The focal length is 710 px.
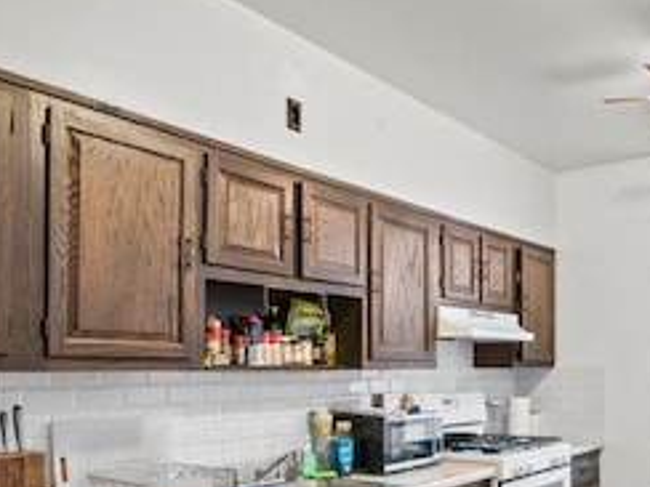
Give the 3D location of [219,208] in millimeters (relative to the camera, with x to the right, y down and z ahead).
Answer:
(-339, -99, 2650)

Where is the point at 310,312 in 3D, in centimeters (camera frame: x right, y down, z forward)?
(-4, 31, 308)

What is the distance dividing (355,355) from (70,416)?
1.16 meters

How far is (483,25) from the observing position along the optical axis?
2898 mm

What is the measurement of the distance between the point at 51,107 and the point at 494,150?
264 centimetres

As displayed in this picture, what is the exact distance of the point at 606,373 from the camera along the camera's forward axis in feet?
14.0

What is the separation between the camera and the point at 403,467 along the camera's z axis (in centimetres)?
311

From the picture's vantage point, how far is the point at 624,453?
4070mm

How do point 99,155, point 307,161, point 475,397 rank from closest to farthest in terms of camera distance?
1. point 99,155
2. point 307,161
3. point 475,397

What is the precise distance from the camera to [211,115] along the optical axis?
275 cm

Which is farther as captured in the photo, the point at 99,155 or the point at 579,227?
the point at 579,227

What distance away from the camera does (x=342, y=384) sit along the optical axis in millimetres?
3419

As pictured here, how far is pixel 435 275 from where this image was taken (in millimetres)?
3562

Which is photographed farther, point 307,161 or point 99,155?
point 307,161

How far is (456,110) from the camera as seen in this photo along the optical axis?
3.82 m

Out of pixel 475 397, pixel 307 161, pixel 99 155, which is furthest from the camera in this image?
pixel 475 397

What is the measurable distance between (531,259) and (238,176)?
230cm

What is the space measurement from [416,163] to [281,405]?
140 centimetres

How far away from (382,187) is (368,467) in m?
1.30

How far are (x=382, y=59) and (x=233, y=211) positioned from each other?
1083mm

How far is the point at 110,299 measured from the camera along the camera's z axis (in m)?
2.31

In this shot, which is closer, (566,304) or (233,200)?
(233,200)

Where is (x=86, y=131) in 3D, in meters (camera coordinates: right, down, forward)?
(-0.67, -0.30, 2.34)
